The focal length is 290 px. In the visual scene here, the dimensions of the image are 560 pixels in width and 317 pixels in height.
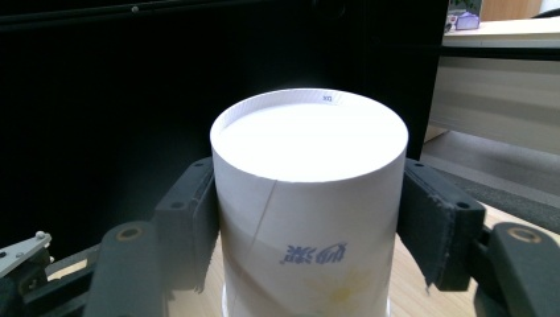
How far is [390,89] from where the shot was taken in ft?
4.425

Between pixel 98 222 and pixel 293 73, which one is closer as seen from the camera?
pixel 98 222

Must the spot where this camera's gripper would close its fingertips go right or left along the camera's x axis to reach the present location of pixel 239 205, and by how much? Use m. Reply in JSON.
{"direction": "left", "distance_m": 0.019}

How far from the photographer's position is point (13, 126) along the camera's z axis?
0.873m

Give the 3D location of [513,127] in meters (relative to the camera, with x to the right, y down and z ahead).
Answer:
(1.052, -0.136, 1.283)

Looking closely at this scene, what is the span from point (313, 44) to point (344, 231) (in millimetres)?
1373

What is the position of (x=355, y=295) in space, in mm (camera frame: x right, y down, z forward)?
(21, 37, 77)

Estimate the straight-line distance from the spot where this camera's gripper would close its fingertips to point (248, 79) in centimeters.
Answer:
115.8

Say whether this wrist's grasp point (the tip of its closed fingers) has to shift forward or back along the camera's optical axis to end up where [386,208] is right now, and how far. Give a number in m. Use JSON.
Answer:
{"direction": "back", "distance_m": 0.039}

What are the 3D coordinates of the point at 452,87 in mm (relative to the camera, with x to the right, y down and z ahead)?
(874, -354, 1443)

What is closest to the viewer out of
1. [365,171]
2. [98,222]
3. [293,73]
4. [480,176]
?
[365,171]

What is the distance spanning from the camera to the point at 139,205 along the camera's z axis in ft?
3.700

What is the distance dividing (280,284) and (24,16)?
3.725ft

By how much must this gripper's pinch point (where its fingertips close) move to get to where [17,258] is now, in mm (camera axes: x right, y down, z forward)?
(-203, 68, 100)

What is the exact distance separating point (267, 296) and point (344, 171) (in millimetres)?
41

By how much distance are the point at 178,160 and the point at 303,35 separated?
0.767 metres

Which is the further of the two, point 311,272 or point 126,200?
point 126,200

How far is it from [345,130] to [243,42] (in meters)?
1.179

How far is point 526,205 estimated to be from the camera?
1.316 meters

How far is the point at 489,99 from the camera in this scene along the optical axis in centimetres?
132.2

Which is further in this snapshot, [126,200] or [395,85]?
[395,85]

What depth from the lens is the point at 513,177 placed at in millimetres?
1499

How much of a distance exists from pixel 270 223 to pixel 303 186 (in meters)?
0.013

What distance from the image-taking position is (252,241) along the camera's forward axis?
0.073 meters

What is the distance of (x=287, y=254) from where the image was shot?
70 millimetres

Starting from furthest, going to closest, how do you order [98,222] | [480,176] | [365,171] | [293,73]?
[480,176] → [293,73] → [98,222] → [365,171]

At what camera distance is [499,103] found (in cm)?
129.5
